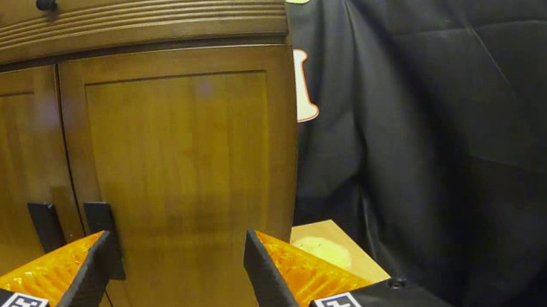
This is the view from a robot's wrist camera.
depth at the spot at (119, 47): 250 millimetres
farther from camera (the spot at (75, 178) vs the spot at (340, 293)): the spot at (75, 178)
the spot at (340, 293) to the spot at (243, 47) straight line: 274 millimetres
